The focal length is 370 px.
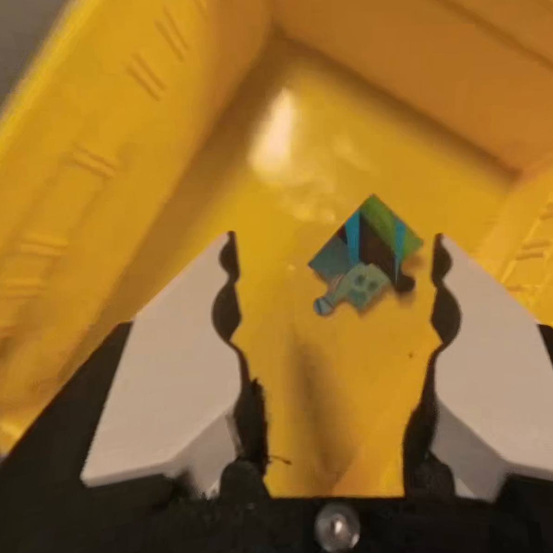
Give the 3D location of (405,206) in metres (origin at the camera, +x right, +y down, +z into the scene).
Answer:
(0.083, -0.045, 0.225)

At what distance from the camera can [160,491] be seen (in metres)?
0.062

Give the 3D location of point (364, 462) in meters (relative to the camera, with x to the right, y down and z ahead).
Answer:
(0.053, 0.108, 0.212)

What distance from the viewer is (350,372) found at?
0.229m

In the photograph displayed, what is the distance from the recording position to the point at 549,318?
121 mm

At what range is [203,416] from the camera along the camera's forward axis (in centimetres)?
7.2

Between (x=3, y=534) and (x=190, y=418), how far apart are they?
0.027m

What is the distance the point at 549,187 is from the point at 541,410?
0.528 ft

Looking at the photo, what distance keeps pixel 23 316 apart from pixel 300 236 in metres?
0.146

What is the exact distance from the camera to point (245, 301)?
24.1 centimetres

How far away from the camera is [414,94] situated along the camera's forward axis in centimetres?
21.5

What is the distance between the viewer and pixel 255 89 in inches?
9.63

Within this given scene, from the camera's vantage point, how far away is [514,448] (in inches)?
2.27

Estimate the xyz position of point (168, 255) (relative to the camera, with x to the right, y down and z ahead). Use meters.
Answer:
(-0.065, -0.014, 0.251)

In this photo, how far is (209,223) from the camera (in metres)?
0.247

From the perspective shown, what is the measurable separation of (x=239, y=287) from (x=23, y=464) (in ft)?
0.576
